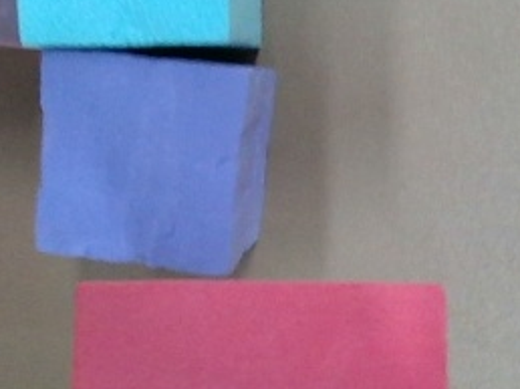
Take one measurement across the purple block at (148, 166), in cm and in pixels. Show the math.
Real span ~ 6.0 cm
Edge pixels: (140, 265), (159, 56)
Span in the image = sqrt((159 - 140)**2 + (265 - 56)**2) = 210 px
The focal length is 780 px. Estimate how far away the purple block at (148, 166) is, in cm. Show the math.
Distance from the camera = focal length * real span / span in the image = 780 * 6.0 / 210 = 22.3 cm
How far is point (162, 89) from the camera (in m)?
0.218
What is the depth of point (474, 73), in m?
0.268
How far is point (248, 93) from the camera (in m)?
0.218
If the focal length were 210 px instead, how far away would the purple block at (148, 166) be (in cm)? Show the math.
Distance from the camera = focal length * real span / span in the image = 210 * 6.0 / 210 = 6.0 cm
